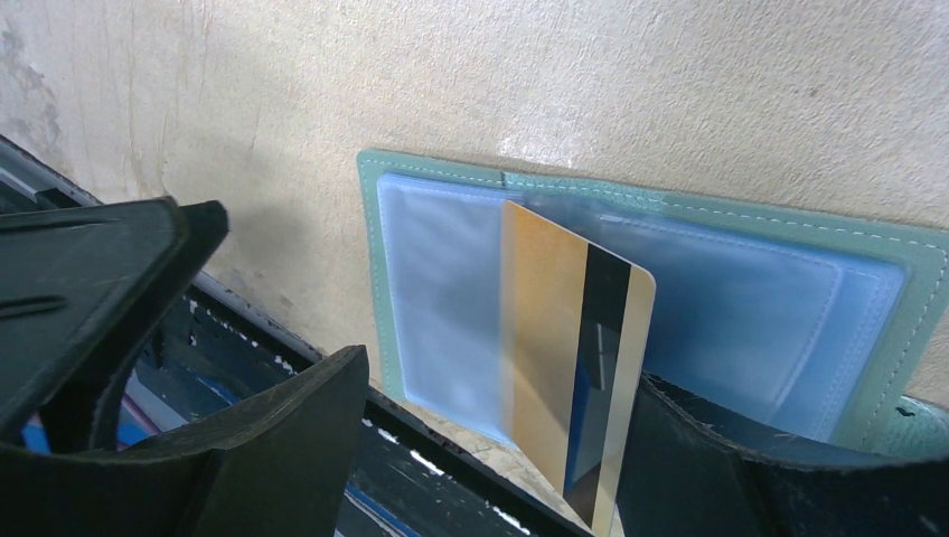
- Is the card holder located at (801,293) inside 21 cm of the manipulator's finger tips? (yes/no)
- Yes.
